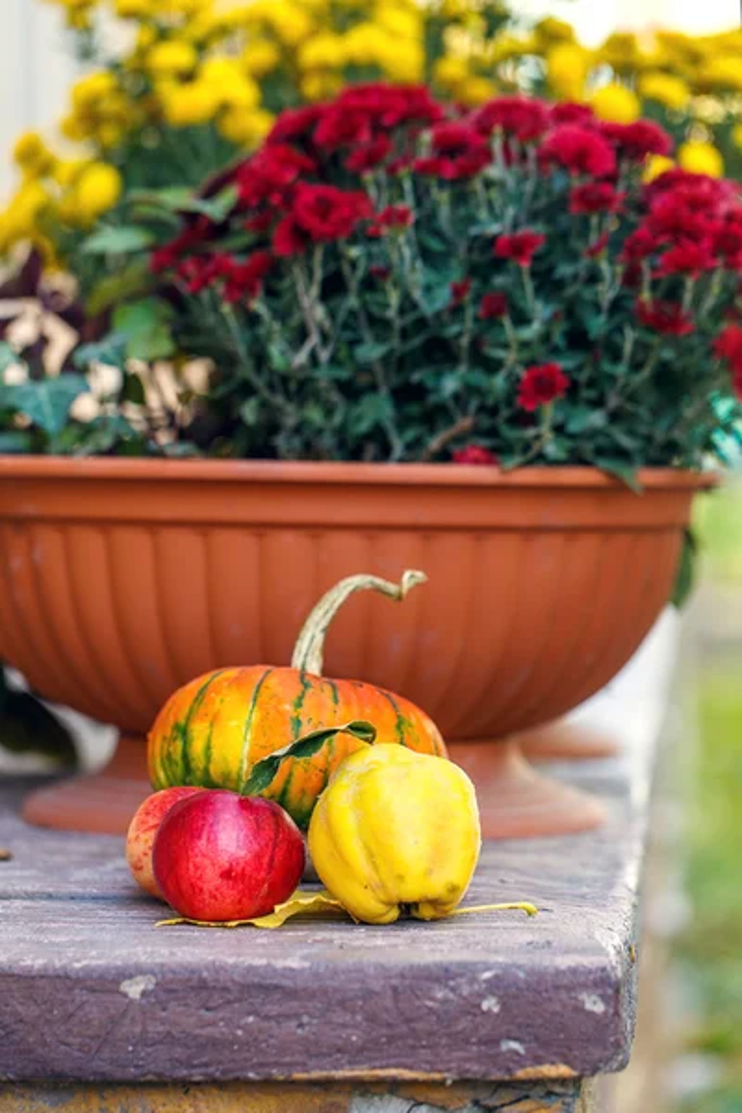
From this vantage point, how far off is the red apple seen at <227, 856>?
about 1.15 meters
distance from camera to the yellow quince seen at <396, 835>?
about 1.14 meters
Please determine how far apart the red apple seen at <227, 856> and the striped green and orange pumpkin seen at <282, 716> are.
about 0.12 meters
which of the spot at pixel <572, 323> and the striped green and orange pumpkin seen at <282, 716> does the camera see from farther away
the spot at pixel <572, 323>
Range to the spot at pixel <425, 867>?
about 1.15 meters
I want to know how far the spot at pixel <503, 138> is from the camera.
about 1.53 meters
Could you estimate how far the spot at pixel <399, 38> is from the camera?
about 1.81 meters
